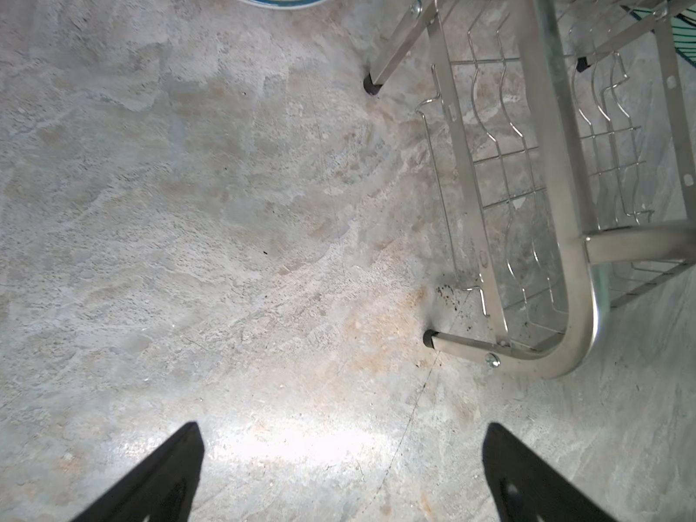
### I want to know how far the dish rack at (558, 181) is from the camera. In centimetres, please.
13.7 centimetres.

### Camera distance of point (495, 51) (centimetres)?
33.1 centimetres.

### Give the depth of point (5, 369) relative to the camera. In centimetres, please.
17.0 centimetres.

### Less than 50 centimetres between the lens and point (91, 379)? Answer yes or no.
Yes.

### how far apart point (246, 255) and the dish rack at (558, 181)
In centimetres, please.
19.6 centimetres.

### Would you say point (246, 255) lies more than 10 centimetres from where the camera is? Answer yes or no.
Yes.

